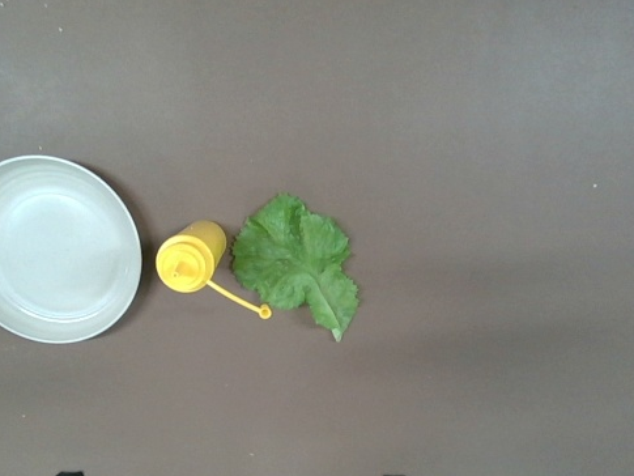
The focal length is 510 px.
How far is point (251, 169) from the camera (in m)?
0.52
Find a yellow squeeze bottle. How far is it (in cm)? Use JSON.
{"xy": [187, 258], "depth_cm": 39.9}
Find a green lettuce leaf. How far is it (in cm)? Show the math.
Pixel: (289, 249)
Opposite edges: (243, 227), (357, 296)
Apparent size = √((357 - 243)² + (296 - 227)²) = 133 px
Physical size ≈ 14.4 cm
Depth = focal length × physical size / apparent size = 510 × 14.4 / 133 = 55.2 cm
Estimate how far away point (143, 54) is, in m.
0.49
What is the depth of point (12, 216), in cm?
52.9
